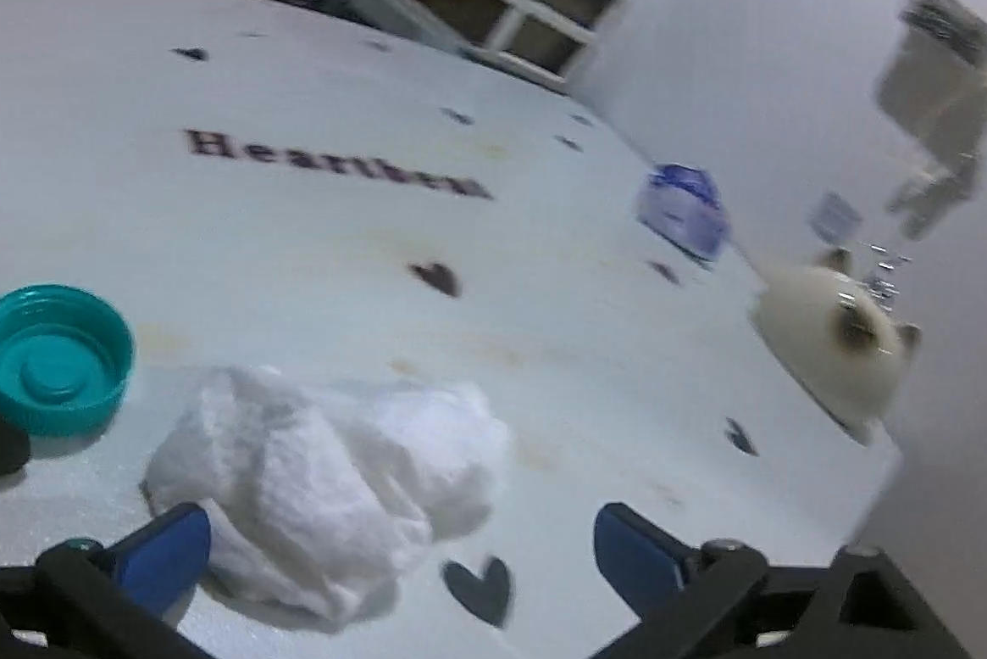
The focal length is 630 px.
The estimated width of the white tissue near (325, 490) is 65 millimeters.
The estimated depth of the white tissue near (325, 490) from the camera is 158 millimeters.
